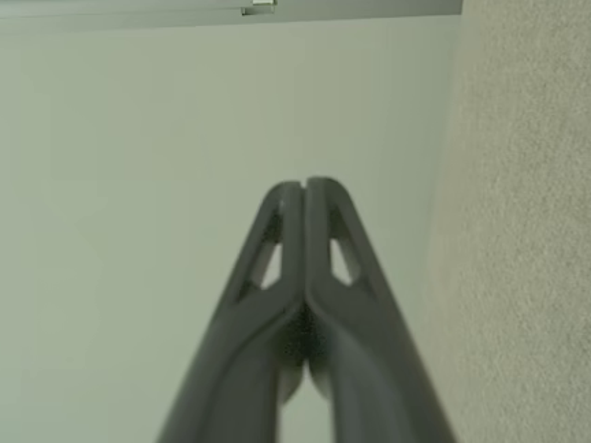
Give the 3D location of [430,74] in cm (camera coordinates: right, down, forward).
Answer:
(15.6, -17.0, 76.8)

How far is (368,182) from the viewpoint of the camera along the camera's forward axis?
859mm

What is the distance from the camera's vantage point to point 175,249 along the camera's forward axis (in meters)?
0.891

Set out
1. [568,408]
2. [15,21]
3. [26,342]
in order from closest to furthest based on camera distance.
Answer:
1. [568,408]
2. [15,21]
3. [26,342]

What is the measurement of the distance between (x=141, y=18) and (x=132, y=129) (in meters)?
0.139

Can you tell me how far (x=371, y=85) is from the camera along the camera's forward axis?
771 mm

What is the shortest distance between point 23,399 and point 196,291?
1.102 ft

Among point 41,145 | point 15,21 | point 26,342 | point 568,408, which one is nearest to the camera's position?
point 568,408

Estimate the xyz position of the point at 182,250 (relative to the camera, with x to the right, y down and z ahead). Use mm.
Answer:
(-148, 38, 895)

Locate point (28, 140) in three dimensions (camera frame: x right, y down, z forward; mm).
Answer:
(-307, -93, 762)

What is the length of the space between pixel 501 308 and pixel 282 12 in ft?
1.498

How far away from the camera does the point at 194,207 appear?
2.792ft

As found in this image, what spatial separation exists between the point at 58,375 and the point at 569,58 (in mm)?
929

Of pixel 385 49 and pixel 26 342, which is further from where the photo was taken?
pixel 26 342

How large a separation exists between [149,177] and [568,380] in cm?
61.9

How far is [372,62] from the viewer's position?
0.752m

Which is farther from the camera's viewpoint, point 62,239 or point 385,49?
point 62,239

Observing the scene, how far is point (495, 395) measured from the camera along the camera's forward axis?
36.9cm

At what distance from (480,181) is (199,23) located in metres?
0.431

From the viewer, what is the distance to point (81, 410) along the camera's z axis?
42.29 inches

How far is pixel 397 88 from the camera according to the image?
776 mm

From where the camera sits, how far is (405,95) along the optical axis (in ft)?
2.566
